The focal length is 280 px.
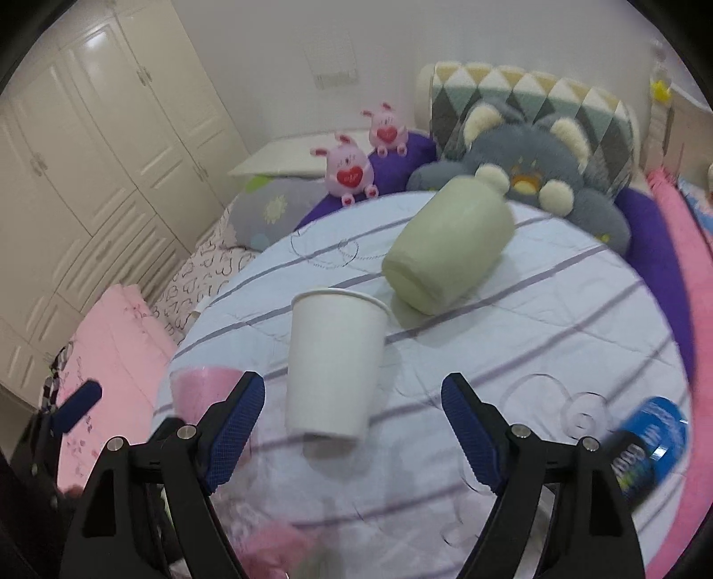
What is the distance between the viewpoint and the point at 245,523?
15.5 centimetres

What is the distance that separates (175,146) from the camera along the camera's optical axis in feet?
4.047

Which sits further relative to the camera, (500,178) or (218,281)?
(218,281)

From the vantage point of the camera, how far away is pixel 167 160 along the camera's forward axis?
1234 millimetres

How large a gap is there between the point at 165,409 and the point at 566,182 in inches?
34.65

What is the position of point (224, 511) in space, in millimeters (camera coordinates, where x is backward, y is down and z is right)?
(-163, 171, -106)

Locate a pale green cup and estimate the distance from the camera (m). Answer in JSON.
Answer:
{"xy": [446, 250], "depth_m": 0.188}

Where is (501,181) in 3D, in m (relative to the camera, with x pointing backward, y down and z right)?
(-0.571, -0.312, 0.377)

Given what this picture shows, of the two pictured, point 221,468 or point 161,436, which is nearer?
point 221,468

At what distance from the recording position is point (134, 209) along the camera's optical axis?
1.179 metres

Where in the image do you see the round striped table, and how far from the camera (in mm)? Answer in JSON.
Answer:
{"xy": [535, 321], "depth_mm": 191}

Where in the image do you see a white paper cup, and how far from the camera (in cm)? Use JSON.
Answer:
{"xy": [334, 361], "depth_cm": 16.3}

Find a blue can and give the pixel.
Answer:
[651, 446]

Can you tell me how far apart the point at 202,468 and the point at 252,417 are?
0.041 m

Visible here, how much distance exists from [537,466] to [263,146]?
1992 mm

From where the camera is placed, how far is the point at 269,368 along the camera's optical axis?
0.236m

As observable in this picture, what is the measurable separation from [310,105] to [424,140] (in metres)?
0.788

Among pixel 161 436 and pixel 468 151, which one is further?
pixel 468 151

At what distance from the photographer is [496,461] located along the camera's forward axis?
0.214 ft

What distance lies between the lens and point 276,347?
247 millimetres

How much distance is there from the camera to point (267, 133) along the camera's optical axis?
4.744 feet
